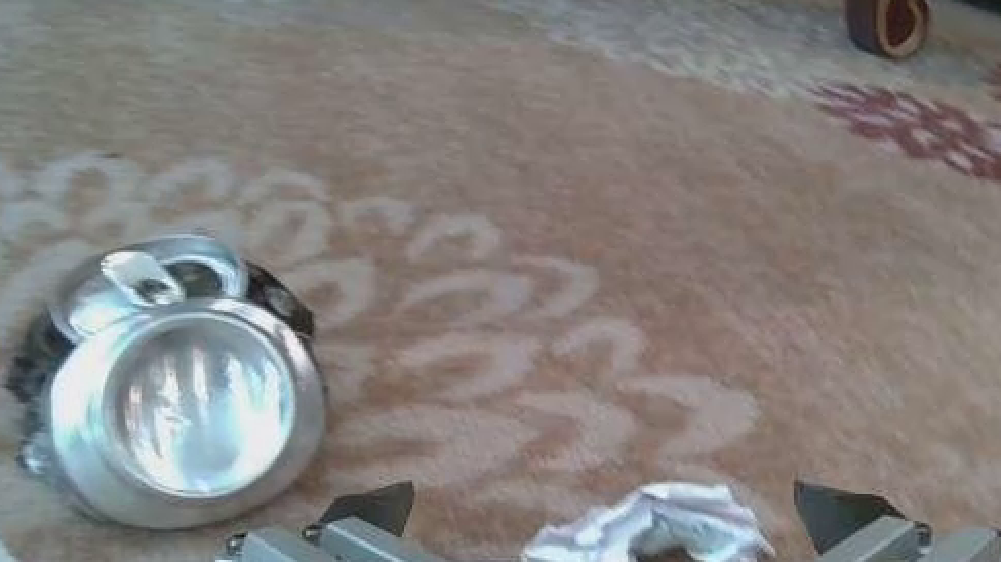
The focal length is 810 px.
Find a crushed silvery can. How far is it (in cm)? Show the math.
Location: (169, 388)
Opposite edges: (23, 407), (314, 359)
Span in pixels = sqrt((314 - 23)^2 + (407 - 359)^2) = 295 px
Physical span: about 7.7 cm
Depth = focal length * physical span / span in pixels = 810 * 7.7 / 295 = 21.1 cm
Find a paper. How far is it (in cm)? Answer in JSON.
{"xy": [692, 517], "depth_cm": 21.9}
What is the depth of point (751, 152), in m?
0.53
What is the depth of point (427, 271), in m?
0.34
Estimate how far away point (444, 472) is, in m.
0.24
